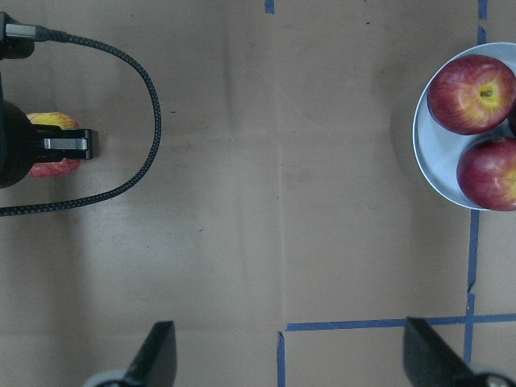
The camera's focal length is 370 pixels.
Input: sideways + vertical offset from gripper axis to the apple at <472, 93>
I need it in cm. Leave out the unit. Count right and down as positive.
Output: [18.9, -13.1]
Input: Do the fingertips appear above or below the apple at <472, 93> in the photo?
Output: below
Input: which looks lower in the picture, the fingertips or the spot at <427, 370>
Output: the spot at <427, 370>
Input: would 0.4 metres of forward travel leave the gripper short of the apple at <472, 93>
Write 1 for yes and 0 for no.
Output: 0
